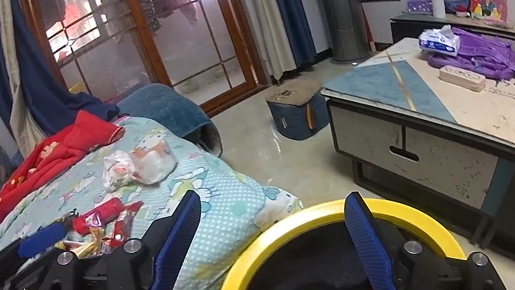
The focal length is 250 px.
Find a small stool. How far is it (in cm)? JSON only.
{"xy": [296, 104], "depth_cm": 128.3}
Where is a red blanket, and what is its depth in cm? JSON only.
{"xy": [64, 149], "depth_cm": 55.9}
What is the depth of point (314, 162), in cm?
121.0
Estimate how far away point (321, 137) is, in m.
1.38
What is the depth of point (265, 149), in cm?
143.9
